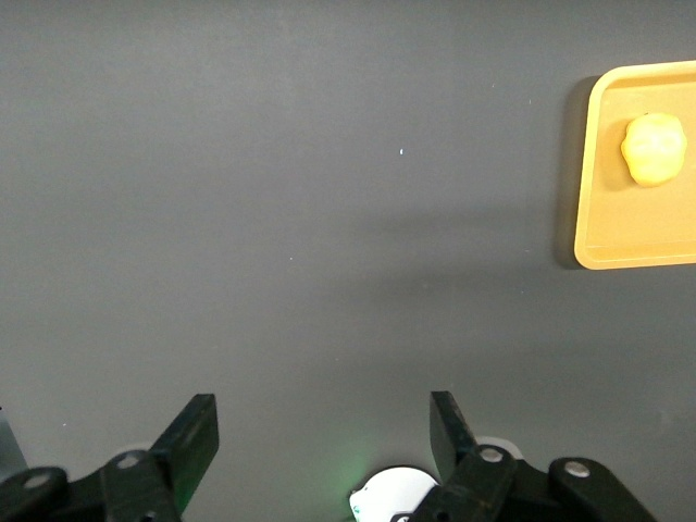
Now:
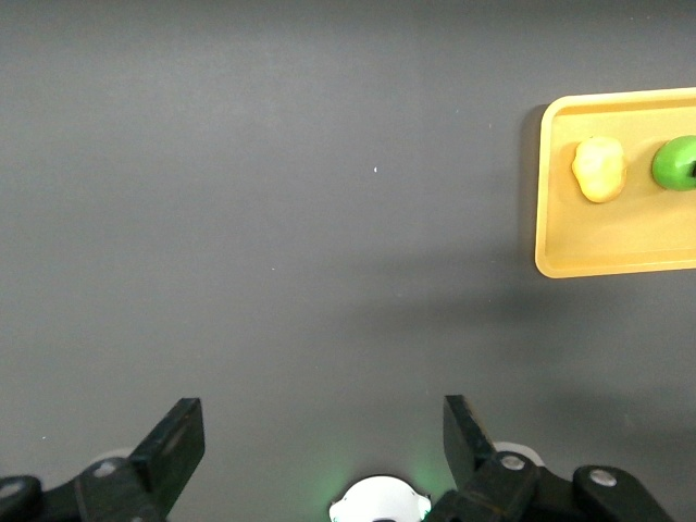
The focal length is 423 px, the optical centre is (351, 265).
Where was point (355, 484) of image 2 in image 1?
[375, 474]
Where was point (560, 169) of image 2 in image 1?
[607, 149]
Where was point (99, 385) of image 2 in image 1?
[116, 375]
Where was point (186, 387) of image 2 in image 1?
[203, 378]
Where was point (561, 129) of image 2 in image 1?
[611, 105]
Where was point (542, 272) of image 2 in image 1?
[581, 263]
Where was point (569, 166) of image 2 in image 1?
[618, 147]
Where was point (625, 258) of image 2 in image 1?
[675, 247]
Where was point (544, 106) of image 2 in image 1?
[593, 78]
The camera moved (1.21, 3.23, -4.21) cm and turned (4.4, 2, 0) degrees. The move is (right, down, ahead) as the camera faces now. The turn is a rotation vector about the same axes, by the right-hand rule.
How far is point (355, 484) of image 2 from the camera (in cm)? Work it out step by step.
Match in image 1: (375, 474)
Lens distortion: small
Without the rotation = (375, 474) rotated by (-4.4, -2, 0) degrees = (361, 516)
Disparity in y = 516 - 484 = 32 px
Pixels from centre = 516 - 265 = 251 px
Depth = (focal length × move down - pixels from centre × move ahead) / disparity = (423 × 3.23 - 251 × (-4.21)) / 32 = (1366.29 - (-1056.71)) / 32 = 2423 / 32 = 75.7 cm
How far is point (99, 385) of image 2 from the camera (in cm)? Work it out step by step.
Match in image 1: (116, 375)
Lens distortion: small
Without the rotation = (116, 375) rotated by (-4.4, -2, 0) degrees = (90, 413)
Disparity in y = 413 - 385 = 28 px
Pixels from centre = 413 - 265 = 148 px
Depth = (focal length × move down - pixels from centre × move ahead) / disparity = (423 × 3.23 - 148 × (-4.21)) / 28 = (1366.29 - (-623.08)) / 28 = 1989.37 / 28 = 71.0 cm
